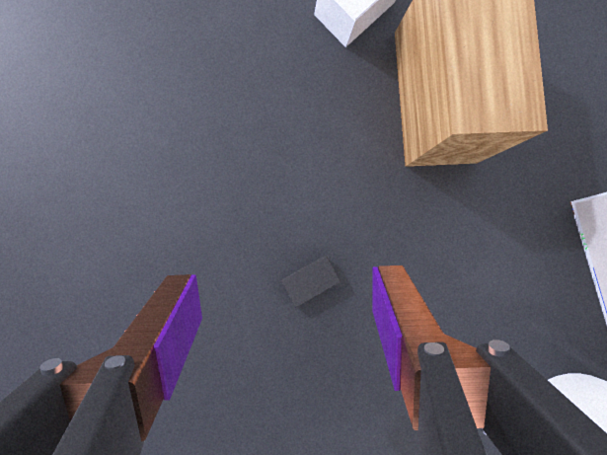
Operator: For this image, determine the depth of the spot at pixel <84, 123>.
(A) 0.26 meters
(B) 0.18 meters
Robot: A
Operator: Quick check: how far is the spot at pixel <240, 314> from the block at pixel <310, 280>?
(A) 0.02 meters
(B) 0.05 meters
(C) 0.01 meters
(D) 0.03 meters
Robot: B
Operator: How far does the spot at pixel <198, 29> sit from the spot at pixel <84, 123>?
(A) 0.09 meters
(B) 0.04 meters
(C) 0.18 meters
(D) 0.36 meters
Robot: A
